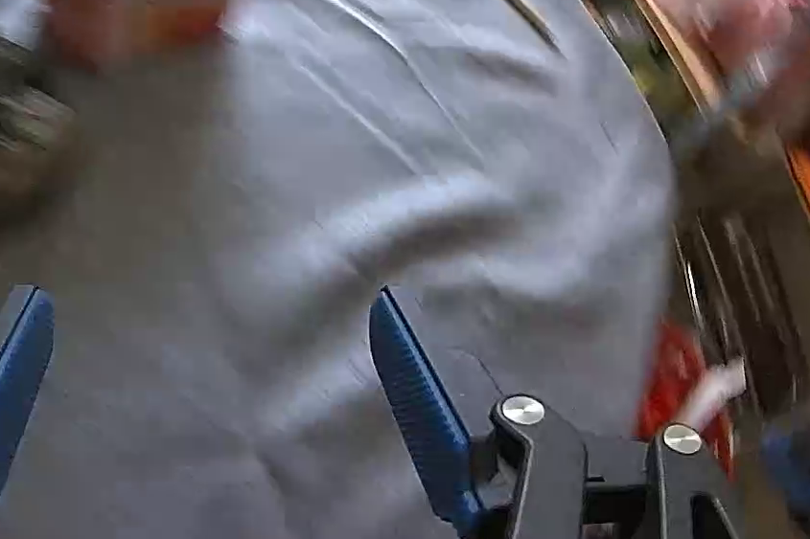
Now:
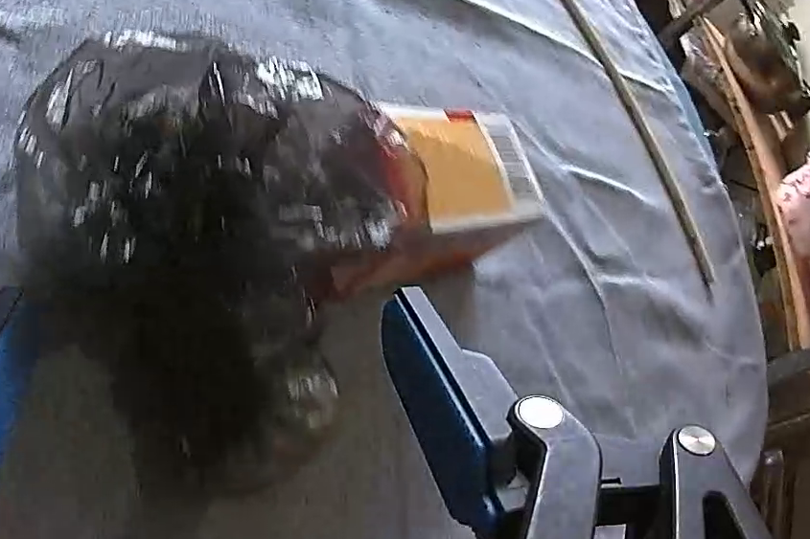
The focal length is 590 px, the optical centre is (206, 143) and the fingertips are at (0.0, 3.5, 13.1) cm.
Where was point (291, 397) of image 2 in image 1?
[6, 106]
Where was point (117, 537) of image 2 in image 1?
out of view
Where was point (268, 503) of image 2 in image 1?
[47, 233]
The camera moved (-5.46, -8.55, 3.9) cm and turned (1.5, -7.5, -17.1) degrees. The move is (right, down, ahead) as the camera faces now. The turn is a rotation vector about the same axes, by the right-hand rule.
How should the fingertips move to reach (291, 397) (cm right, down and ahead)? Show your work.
In image 1: (6, 106)
Lens distortion: too large to triangulate
Estimated depth: about 14.5 cm
Right of the camera: about 2.3 cm
Down from the camera: about 6.7 cm
From the fingertips = (right, down, depth) - fingertips = (2.3, 6.7, 14.5) - (0.0, 3.5, 13.1) = (2.3, 3.2, 1.4) cm
Between the fingers? no
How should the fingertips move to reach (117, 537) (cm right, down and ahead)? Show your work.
In image 1: out of view, so can't triangulate
Estimated depth: about 13.8 cm
Right of the camera: about -2.5 cm
Down from the camera: about 11.1 cm
From the fingertips = (right, down, depth) - fingertips = (-2.5, 11.1, 13.8) - (0.0, 3.5, 13.1) = (-2.5, 7.6, 0.7) cm
Between the fingers? no
